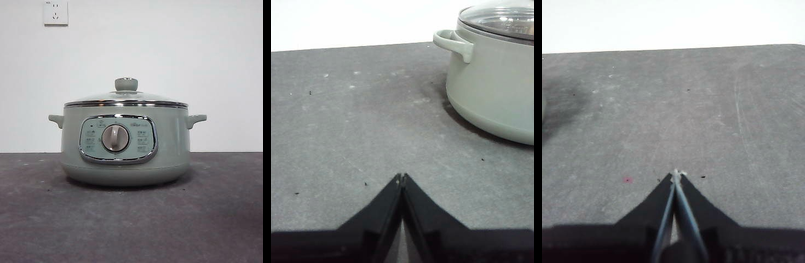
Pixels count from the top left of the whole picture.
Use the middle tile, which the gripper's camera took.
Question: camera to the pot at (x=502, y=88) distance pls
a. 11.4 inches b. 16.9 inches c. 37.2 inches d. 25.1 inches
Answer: a

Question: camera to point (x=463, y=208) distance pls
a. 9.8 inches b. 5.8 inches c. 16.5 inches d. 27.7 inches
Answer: a

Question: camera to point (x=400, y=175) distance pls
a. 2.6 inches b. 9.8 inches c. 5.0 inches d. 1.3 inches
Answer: c

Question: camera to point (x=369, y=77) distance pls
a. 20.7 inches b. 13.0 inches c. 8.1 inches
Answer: a

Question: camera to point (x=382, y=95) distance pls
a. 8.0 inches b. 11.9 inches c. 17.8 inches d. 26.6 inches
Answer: c

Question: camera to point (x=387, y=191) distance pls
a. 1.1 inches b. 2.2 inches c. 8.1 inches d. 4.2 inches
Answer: d

